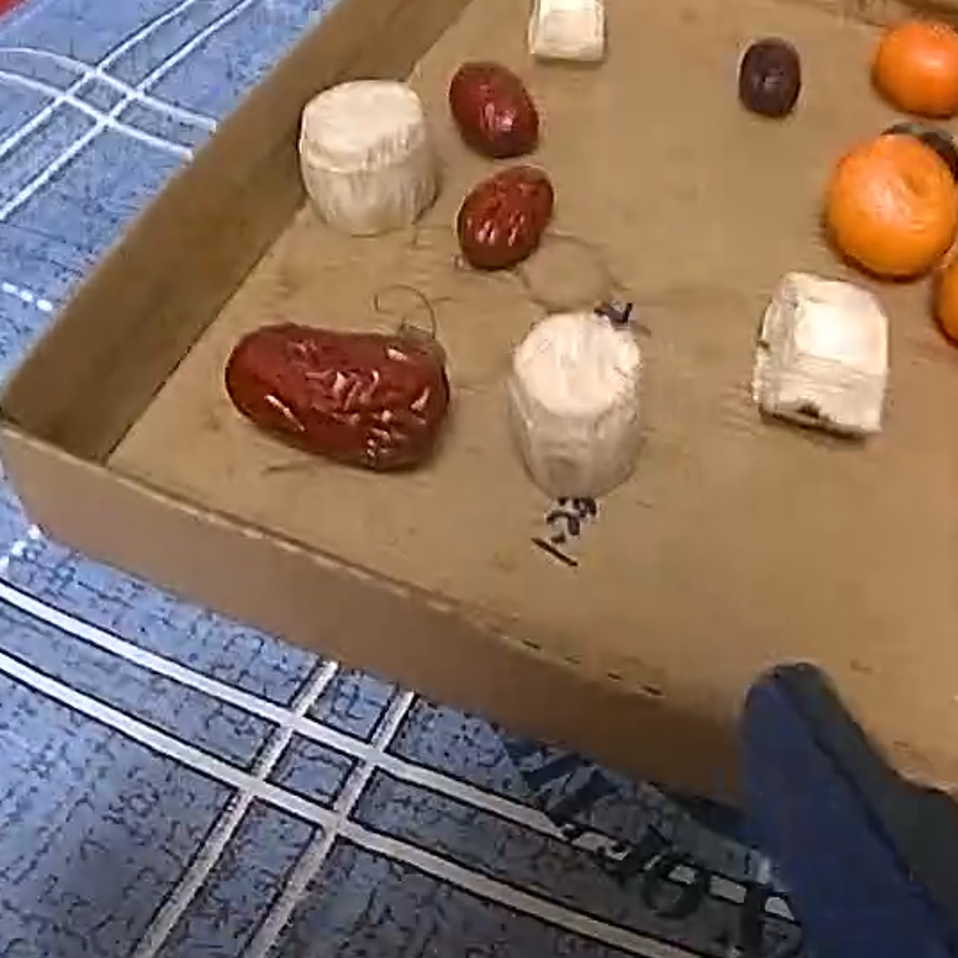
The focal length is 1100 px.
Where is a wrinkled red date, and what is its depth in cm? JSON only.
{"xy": [346, 396], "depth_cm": 21.3}
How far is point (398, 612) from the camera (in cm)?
17.1
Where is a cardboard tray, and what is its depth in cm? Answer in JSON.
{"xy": [941, 566], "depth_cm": 20.3}
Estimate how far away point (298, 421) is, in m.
0.218
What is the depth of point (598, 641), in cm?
19.8
